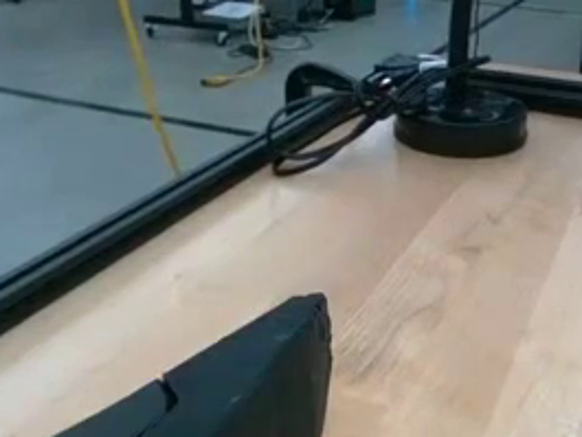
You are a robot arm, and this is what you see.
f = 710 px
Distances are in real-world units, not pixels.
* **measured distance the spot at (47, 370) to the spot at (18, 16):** 211.4 inches
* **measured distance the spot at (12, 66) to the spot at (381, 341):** 162.8 inches
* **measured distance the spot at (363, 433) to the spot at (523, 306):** 5.4 inches
